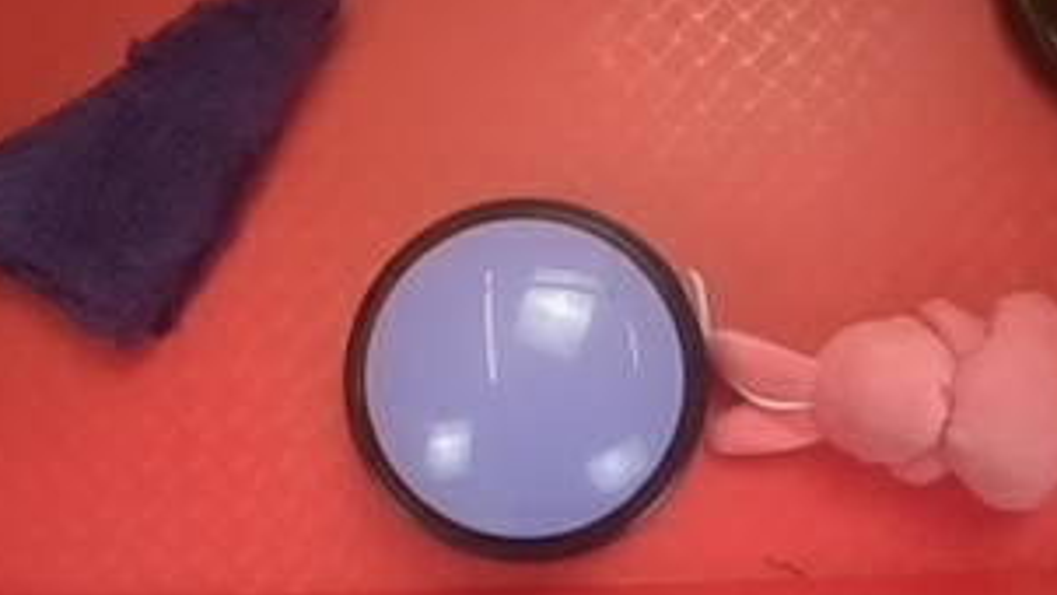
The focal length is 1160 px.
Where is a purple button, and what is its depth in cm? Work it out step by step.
Pixel: (523, 376)
Edges: (399, 251), (652, 503)
Size in the image = sqrt((652 - 399)^2 + (503 - 251)^2) = 357 px
Real size ≈ 8.3 cm
Distance = focal length * real size / size in the image = 1160 * 8.3 / 357 = 27.0 cm
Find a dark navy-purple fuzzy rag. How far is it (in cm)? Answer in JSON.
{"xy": [131, 162], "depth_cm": 27.8}
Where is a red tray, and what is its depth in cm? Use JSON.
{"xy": [719, 22], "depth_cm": 29.5}
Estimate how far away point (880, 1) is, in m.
0.30
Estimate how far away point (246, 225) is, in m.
0.29
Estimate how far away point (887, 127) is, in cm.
29.6
